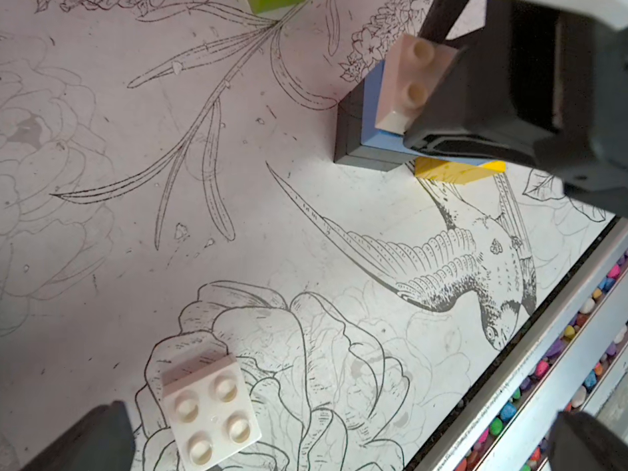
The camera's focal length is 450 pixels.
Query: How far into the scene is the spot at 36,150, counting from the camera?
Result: 19.9 cm
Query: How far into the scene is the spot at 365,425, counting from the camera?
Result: 23.1 cm
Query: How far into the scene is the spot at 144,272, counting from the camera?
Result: 20.8 cm
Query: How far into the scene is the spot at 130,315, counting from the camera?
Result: 20.6 cm
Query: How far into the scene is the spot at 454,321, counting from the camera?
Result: 24.7 cm
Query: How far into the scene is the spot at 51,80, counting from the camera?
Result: 20.1 cm
